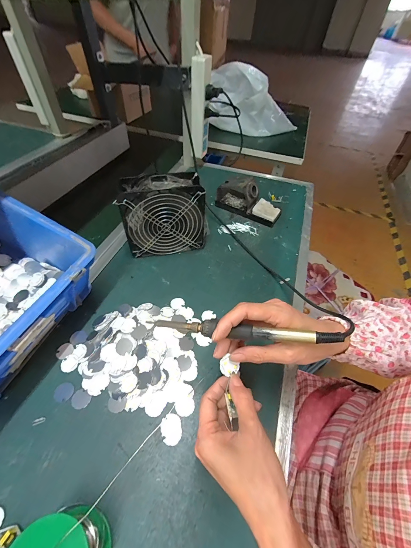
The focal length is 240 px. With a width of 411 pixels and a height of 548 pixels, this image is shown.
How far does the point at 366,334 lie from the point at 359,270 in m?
1.517

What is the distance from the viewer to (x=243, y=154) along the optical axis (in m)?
0.859

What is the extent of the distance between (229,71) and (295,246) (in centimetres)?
70.6

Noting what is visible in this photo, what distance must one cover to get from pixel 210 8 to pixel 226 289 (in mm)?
2424

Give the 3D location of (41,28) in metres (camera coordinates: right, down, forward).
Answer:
(-0.743, -1.115, 1.070)

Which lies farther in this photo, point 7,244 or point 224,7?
point 224,7

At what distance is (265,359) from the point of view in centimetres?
25.0

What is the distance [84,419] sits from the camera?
30.8 cm

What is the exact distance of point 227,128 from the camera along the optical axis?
2.949 feet

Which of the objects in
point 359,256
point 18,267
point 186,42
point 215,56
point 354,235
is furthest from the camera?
point 215,56

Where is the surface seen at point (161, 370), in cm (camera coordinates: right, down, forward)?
(-6.4, 14.1, 34.2)

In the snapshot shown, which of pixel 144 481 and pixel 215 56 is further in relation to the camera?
pixel 215 56

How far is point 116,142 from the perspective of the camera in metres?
0.714

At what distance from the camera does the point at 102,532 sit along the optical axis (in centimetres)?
24.2

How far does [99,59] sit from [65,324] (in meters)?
0.636

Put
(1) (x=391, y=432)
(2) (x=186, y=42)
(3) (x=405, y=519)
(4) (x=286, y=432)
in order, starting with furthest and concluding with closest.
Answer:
(2) (x=186, y=42), (4) (x=286, y=432), (1) (x=391, y=432), (3) (x=405, y=519)

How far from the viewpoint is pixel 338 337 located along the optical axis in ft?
0.759

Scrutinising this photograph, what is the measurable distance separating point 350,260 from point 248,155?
1146mm

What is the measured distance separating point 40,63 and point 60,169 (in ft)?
1.147

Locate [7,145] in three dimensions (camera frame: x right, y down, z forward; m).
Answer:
(-0.656, -0.425, 0.780)

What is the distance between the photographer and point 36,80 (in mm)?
700

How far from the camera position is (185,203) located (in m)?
0.414

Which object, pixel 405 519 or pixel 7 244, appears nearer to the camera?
pixel 405 519
